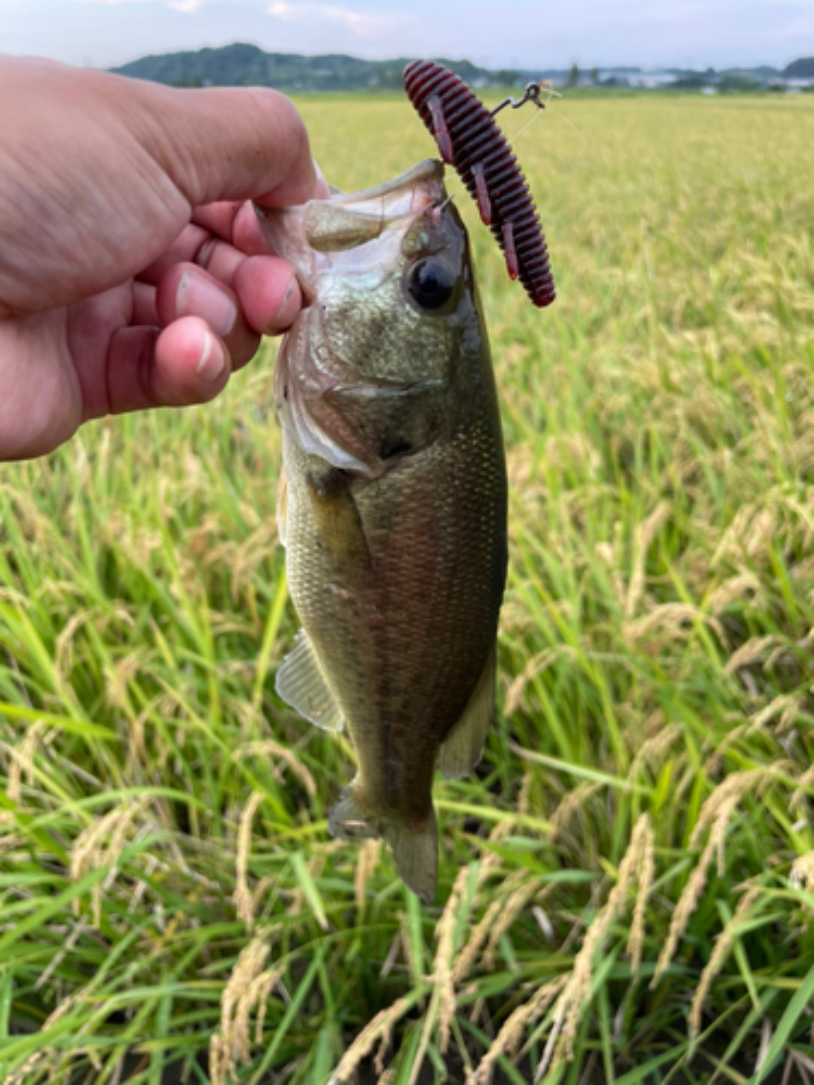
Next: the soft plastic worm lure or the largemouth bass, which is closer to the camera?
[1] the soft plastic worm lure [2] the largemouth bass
1
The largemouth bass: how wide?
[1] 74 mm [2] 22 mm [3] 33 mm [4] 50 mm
1
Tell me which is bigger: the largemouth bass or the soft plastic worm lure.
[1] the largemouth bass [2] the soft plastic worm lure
1
